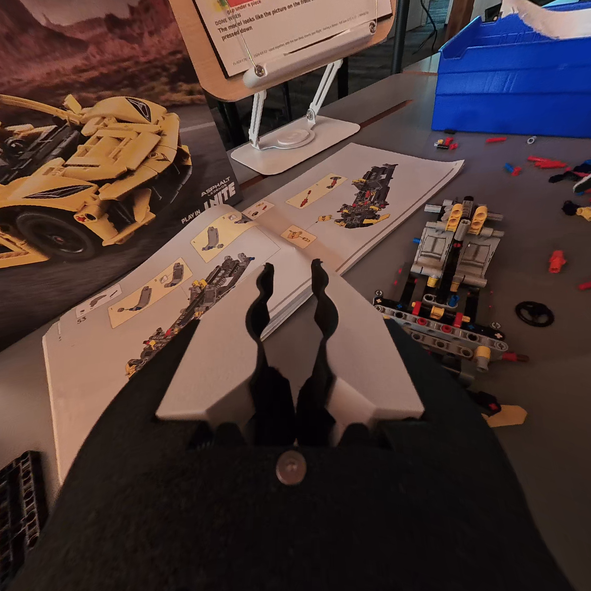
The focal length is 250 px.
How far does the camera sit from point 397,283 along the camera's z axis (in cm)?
22.8

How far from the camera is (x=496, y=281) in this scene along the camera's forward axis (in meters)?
0.222

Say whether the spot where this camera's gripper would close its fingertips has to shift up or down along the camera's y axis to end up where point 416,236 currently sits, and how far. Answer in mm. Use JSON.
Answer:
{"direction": "up", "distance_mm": 51}

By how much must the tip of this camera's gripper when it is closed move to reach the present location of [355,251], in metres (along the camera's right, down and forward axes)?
(0.065, -0.034, 0.117)

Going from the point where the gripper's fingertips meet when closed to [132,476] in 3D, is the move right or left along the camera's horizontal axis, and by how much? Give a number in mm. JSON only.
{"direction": "left", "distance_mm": 34}

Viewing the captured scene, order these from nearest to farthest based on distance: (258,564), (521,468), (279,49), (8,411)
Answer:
(258,564), (521,468), (8,411), (279,49)

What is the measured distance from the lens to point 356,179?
36.2 centimetres

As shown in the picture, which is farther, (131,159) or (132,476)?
(131,159)

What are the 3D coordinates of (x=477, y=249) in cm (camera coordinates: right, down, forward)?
(15.3, -3.9, 20.9)

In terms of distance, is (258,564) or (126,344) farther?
(126,344)

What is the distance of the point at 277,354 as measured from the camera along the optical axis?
0.217m

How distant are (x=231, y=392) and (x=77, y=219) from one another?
0.308m

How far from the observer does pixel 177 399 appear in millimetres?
67

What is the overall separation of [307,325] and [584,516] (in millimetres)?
193

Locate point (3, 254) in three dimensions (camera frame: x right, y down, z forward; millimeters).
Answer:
(-280, -40, 238)

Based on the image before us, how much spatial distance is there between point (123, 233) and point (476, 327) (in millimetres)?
368

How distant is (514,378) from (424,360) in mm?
151

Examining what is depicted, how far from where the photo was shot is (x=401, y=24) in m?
0.586

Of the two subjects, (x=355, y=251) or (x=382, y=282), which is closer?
(x=382, y=282)

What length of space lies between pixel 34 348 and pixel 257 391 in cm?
33.8

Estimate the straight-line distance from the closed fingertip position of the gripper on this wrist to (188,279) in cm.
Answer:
18.1

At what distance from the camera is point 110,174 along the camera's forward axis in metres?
0.263

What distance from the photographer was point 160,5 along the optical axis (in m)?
0.230

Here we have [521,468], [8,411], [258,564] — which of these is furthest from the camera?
[8,411]

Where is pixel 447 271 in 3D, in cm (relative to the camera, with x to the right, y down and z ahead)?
(11.8, -1.9, 19.3)

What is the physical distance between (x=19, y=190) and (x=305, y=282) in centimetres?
27.4

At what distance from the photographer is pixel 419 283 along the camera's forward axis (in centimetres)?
22.7
